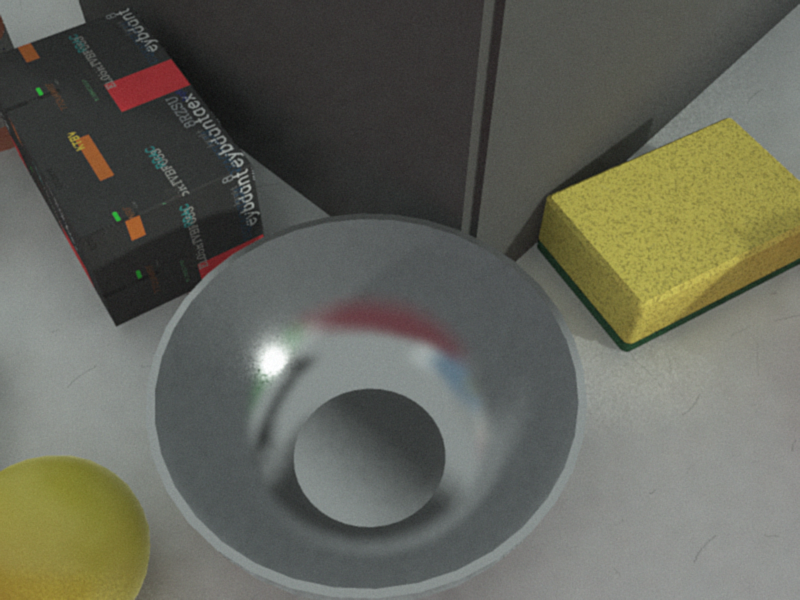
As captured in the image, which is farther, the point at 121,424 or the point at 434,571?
the point at 121,424

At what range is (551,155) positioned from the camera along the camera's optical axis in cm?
40.2

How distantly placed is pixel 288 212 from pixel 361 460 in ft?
0.465

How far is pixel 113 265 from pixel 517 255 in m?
0.183

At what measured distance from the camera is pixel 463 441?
1.263 ft

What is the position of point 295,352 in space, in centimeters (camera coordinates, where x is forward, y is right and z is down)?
(39.8, -4.4, 2.2)

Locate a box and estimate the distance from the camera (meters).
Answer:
[128, 161], 0.396 meters

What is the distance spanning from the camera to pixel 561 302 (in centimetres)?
43.3

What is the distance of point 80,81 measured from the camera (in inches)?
16.73

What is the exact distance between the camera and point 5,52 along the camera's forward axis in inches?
17.16

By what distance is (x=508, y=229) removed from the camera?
0.415m

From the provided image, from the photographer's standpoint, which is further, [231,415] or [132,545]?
[231,415]

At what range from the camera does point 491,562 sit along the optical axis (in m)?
0.296

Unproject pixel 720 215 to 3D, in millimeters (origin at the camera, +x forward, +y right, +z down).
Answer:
(417, 143, -38)

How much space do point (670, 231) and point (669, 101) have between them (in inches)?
4.07

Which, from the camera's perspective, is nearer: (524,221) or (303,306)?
(303,306)

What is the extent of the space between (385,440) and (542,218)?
5.20 inches

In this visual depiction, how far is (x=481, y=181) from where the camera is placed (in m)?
0.365

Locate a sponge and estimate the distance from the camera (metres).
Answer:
[674, 232], 0.411 metres
